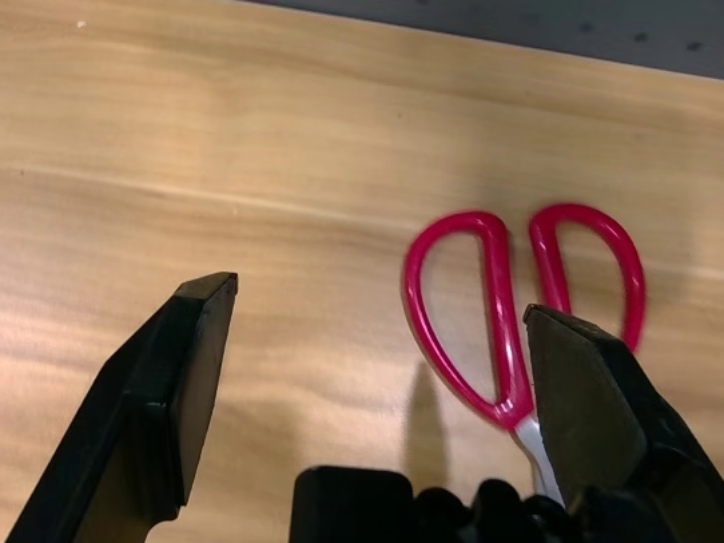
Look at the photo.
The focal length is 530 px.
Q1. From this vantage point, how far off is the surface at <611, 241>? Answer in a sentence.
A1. The surface at <611, 241> sits about 210 millimeters away.

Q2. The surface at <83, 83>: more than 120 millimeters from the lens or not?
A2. yes

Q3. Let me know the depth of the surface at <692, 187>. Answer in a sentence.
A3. The depth is 219 millimeters.

